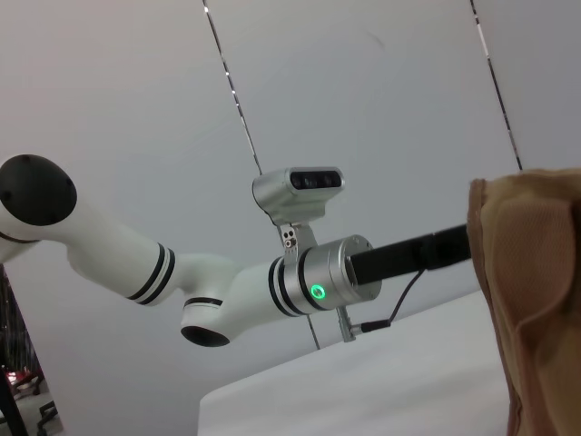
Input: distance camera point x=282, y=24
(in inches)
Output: Close to 32.9 inches.
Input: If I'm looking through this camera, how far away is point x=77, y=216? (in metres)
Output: Around 0.467 metres.
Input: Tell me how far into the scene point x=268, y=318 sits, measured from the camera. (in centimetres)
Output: Point x=268, y=318 sits about 51.5 centimetres away.
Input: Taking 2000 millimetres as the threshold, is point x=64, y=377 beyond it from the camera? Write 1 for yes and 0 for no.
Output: 0
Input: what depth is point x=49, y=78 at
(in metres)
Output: Its depth is about 0.789 metres.
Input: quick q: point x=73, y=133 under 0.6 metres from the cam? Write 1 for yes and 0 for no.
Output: 0
